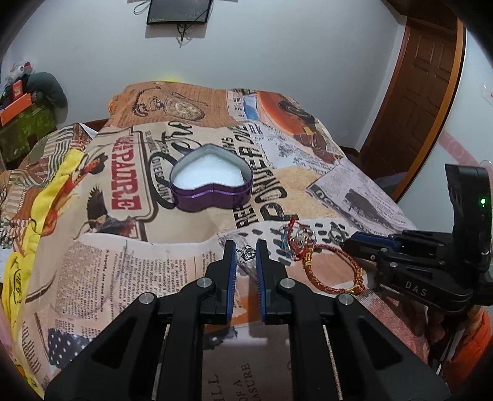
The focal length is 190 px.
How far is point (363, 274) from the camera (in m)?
0.147
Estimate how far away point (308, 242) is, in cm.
18.1
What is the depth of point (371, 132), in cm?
174.5
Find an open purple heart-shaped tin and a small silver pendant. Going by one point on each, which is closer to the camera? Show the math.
Open purple heart-shaped tin: at (211, 184), depth: about 20.7 cm
Small silver pendant: at (248, 253), depth: about 16.1 cm
Depths: 16.1 < 20.7
Closer to the camera: small silver pendant
